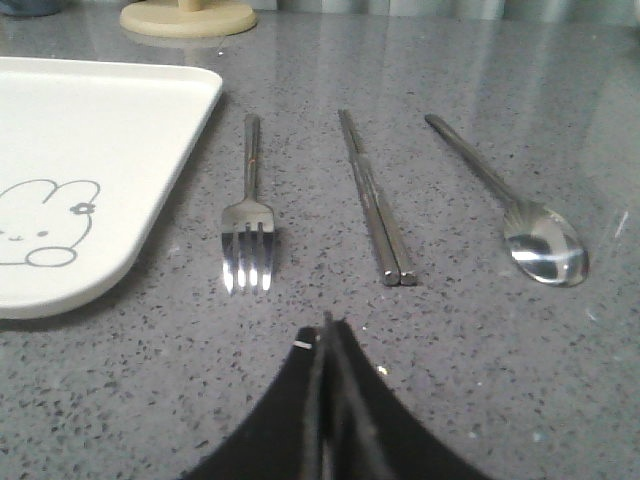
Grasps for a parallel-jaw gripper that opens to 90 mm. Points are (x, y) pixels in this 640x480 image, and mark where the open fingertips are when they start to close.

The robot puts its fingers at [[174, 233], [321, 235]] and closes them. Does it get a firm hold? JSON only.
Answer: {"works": true}

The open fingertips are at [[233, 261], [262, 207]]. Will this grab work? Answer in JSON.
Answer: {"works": false, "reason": "slips"}

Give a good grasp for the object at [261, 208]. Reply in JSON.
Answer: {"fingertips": [[197, 237], [297, 231]]}

